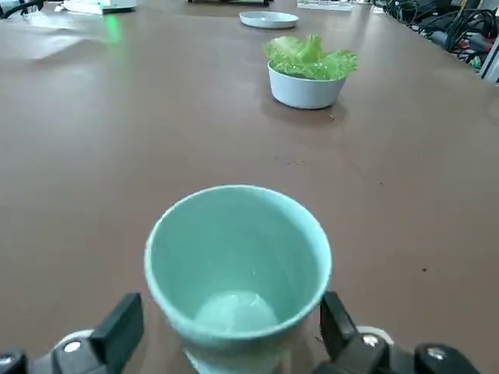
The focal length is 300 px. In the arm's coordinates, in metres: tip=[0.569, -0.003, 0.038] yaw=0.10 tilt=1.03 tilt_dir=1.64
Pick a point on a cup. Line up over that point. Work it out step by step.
Cup: pixel (238, 260)
Going straight down, the gripper lands at: (233, 324)
Offset right in the picture ≈ 0.002 m
Offset up in the picture ≈ 0.025 m
Picture right, in the arm's axes = (cos(yaw), sin(yaw)) = (cos(0.10), sin(0.10)) = (0.995, 0.100)
Picture up, in the arm's axes = (-sin(yaw), cos(yaw)) = (-0.100, 0.995)
Move = offset right × picture right + offset up × picture up = 0.002 × (0.995, 0.100) + 0.025 × (-0.100, 0.995) = (-0.001, 0.025) m
New position = tip + move = (0.569, -0.003) + (-0.001, 0.025) = (0.568, 0.022) m
Distance to move = √((-0.001)² + 0.025²) = 0.025 m
Lined up already (within 0.02 m)? 0.025 ≥ 0.02, so no
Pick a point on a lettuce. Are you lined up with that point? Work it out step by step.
Lettuce: pixel (295, 58)
Going straight down, the gripper lands at: (233, 324)
Offset right in the picture ≈ 0.077 m
Offset up in the picture ≈ 0.392 m
Picture right, in the arm's axes = (cos(yaw), sin(yaw)) = (cos(0.10), sin(0.10)) = (0.995, 0.100)
Picture up, in the arm's axes = (-sin(yaw), cos(yaw)) = (-0.100, 0.995)
Move = offset right × picture right + offset up × picture up = 0.077 × (0.995, 0.100) + 0.392 × (-0.100, 0.995) = (0.037, 0.398) m
New position = tip + move = (0.569, -0.003) + (0.037, 0.398) = (0.606, 0.395) m
Distance to move = √(0.037² + 0.398²) = 0.400 m
Lined up (within 0.02 m)? 0.400 ≥ 0.02, so no
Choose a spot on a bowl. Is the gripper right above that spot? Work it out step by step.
Bowl: pixel (297, 93)
Going straight down, the gripper lands at: (233, 324)
Offset right in the picture ≈ 0.074 m
Offset up in the picture ≈ 0.315 m
Picture right, in the arm's axes = (cos(yaw), sin(yaw)) = (cos(0.10), sin(0.10)) = (0.995, 0.100)
Picture up, in the arm's axes = (-sin(yaw), cos(yaw)) = (-0.100, 0.995)
Move = offset right × picture right + offset up × picture up = 0.074 × (0.995, 0.100) + 0.315 × (-0.100, 0.995) = (0.042, 0.321) m
New position = tip + move = (0.569, -0.003) + (0.042, 0.321) = (0.611, 0.318) m
Distance to move = √(0.042² + 0.321²) = 0.324 m
Lined up (within 0.02 m)? 0.324 ≥ 0.02, so no
